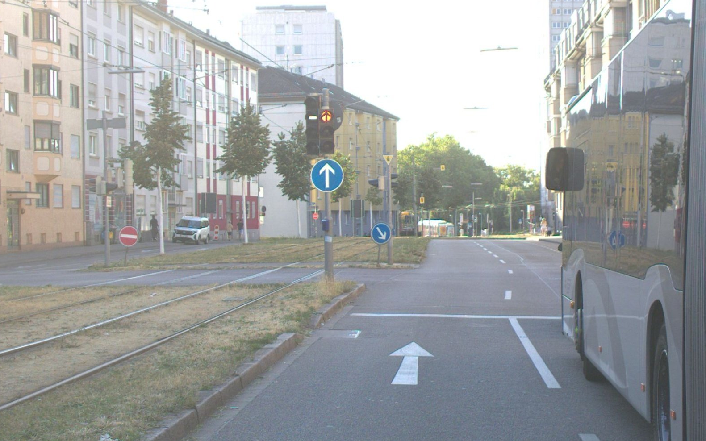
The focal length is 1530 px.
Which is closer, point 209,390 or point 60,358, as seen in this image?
point 209,390

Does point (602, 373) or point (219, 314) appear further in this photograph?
point (219, 314)

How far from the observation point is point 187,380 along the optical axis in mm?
12877

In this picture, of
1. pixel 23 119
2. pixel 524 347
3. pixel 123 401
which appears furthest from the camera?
pixel 23 119

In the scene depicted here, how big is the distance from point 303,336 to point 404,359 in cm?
208

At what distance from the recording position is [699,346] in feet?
25.2

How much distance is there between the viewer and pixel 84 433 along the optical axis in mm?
9623

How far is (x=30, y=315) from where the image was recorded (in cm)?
2344

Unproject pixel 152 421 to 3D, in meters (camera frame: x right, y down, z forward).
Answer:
(-1.32, 1.32, 10.07)

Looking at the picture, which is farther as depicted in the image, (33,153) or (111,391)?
(33,153)

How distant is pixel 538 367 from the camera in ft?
52.7

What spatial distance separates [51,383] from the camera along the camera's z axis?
1388 centimetres

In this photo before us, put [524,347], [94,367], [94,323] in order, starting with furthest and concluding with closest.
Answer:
[94,323], [524,347], [94,367]

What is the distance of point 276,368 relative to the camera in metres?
15.1

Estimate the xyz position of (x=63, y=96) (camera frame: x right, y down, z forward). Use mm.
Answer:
(-14603, -6214, 77030)

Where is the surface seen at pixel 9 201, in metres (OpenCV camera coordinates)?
(-15.82, -0.84, 70.29)

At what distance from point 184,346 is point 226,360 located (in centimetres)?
273

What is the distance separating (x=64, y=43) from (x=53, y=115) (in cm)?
372

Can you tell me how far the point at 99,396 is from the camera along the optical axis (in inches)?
483

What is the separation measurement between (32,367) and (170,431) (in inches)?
234

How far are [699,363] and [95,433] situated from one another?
3.95m

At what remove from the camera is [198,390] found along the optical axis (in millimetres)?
12088

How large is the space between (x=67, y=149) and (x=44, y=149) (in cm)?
141
